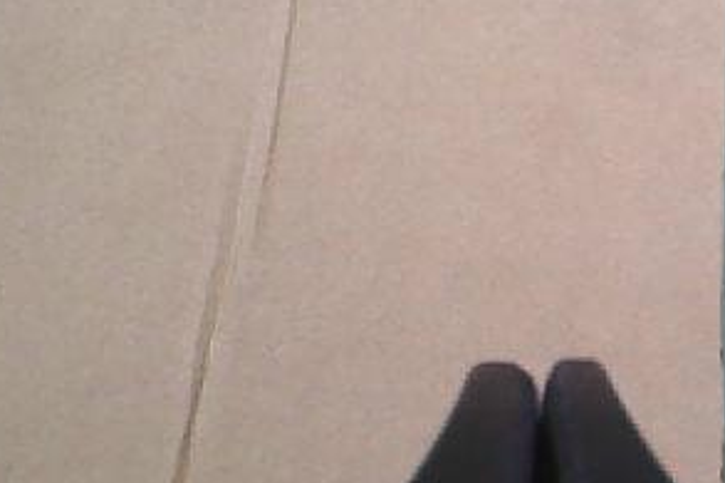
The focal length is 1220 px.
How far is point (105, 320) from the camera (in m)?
0.237
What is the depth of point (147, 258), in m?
0.242
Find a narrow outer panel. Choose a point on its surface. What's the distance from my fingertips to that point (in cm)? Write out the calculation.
Where the fingertips would meet: pixel (530, 449), depth ≈ 12.2 cm
Narrow outer panel: pixel (473, 35), depth ≈ 27.0 cm
Forward = object depth - fingertip depth = 27.0 - 12.2 = 14.8 cm
Right of the fingertips ≈ -1.1 cm
Down from the fingertips ≈ -5.2 cm
Total distance = sqrt(forward^2 + right^2 + down^2) = sqrt(14.8^2 + (-1.1)^2 + (-5.2)^2) = 15.7 cm
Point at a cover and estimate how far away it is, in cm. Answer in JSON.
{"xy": [501, 87], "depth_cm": 26.5}
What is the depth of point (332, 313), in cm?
24.1
